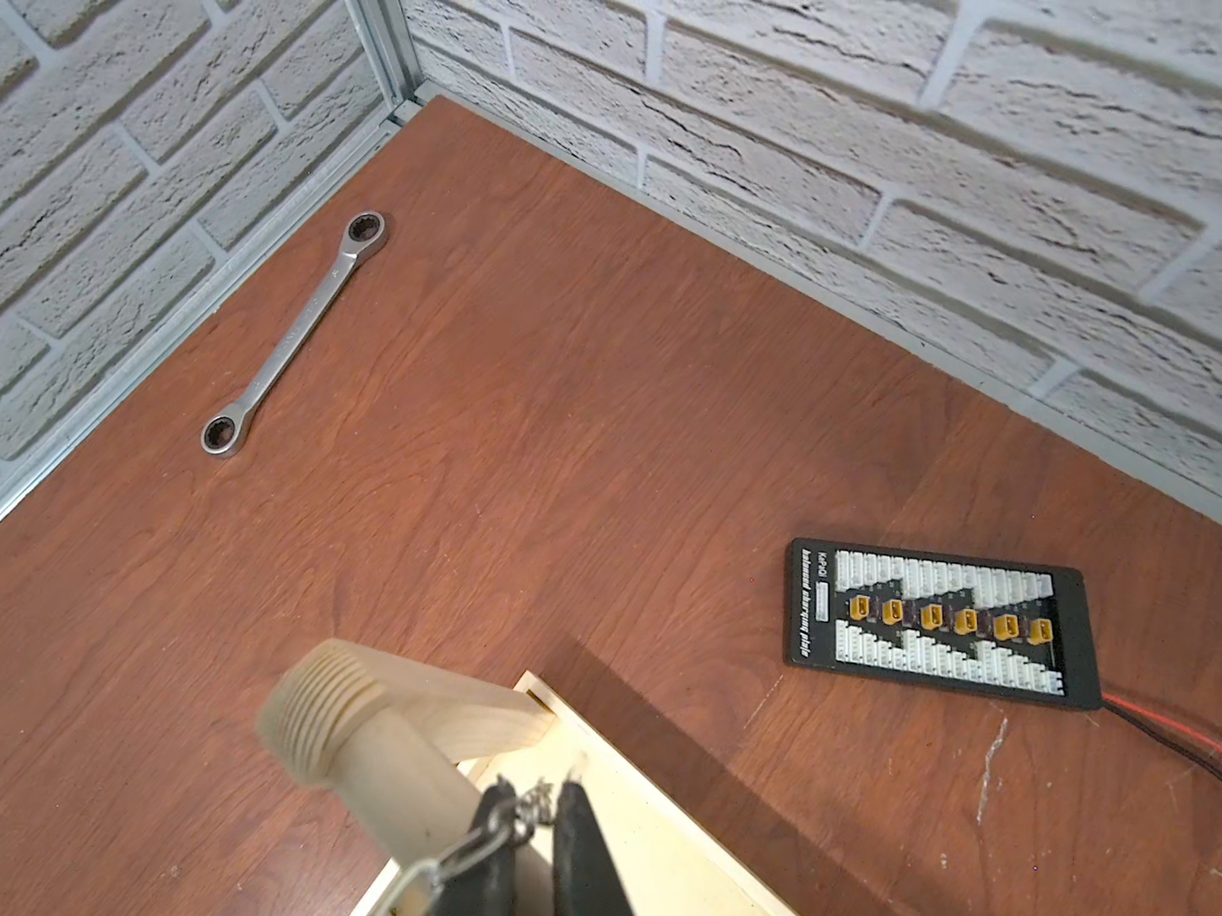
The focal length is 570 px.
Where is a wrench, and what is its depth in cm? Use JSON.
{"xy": [365, 234], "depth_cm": 47.9}
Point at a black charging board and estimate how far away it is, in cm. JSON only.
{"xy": [967, 624], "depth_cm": 29.8}
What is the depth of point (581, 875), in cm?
7.2
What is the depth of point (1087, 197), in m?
0.262
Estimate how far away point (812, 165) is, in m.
0.348
